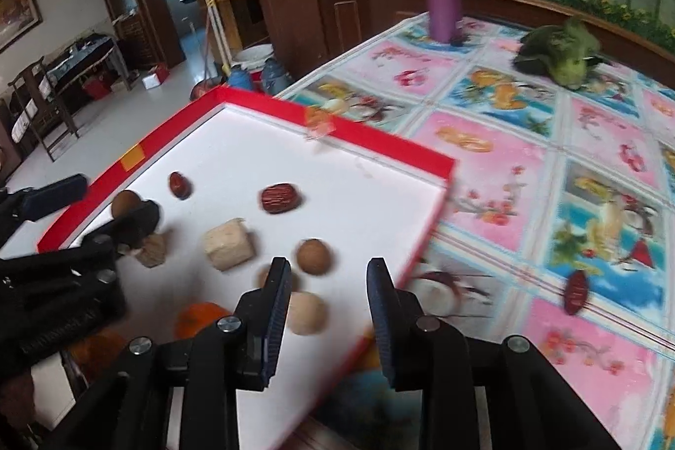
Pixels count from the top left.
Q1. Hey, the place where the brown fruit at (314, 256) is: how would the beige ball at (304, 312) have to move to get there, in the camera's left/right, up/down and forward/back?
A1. Right: 4 mm, then up: 26 mm, then forward: 19 mm.

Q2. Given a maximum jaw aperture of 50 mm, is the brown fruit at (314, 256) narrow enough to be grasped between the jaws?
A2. Yes.

